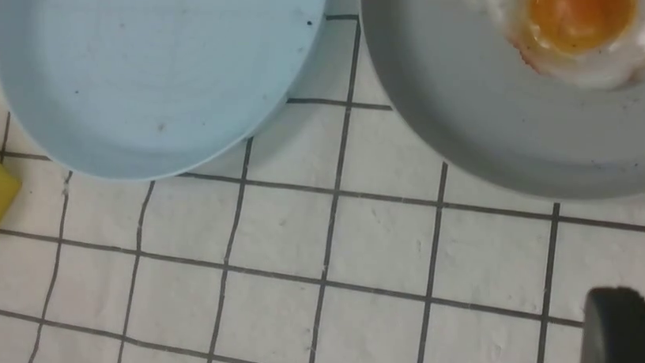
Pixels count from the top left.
- From the camera's point of view, is the spot at (490, 73) or the spot at (21, 281) farther away?
[A] the spot at (490, 73) [B] the spot at (21, 281)
- B
- What's the distance between the spot at (490, 73) and the spot at (602, 34)?
[A] 4.9 cm [B] 14.9 cm [C] 10.3 cm [D] 7.1 cm
- A
- Of the two, the spot at (602, 34) and the spot at (25, 154), which one is farther back?
[A] the spot at (25, 154) [B] the spot at (602, 34)
- A
- Which of the spot at (609, 153) and the spot at (28, 272) is at the greater distance from the camera?
[A] the spot at (609, 153) [B] the spot at (28, 272)
- B
